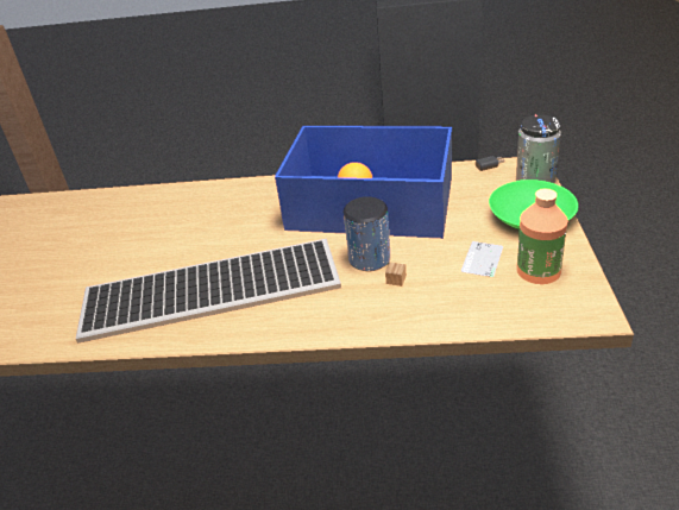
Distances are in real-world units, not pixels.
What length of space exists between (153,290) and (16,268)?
1.065ft

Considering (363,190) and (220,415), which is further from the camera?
(220,415)

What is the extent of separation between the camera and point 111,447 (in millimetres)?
1907

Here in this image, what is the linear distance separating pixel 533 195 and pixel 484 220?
0.11m

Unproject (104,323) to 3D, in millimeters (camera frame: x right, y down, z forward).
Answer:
(-381, 111, 1037)

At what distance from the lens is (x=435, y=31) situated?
255.6 cm

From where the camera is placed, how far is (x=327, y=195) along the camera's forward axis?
45.06 inches

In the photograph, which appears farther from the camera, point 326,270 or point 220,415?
point 220,415

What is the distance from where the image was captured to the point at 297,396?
1989mm

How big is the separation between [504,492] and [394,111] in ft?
5.46

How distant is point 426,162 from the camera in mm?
1282

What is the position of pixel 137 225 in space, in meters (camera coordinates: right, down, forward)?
(-0.408, -0.061, 1.283)

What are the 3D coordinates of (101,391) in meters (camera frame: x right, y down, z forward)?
(-0.767, 0.440, 2.080)

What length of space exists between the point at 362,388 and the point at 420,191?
103.2cm

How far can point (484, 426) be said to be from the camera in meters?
1.84

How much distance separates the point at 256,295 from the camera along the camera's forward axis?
105.7cm

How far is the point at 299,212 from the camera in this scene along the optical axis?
118.2 cm

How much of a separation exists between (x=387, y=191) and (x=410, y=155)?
0.20 m

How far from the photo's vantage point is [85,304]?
3.547 feet

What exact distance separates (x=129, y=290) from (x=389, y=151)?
568 mm

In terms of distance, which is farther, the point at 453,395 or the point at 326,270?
the point at 453,395
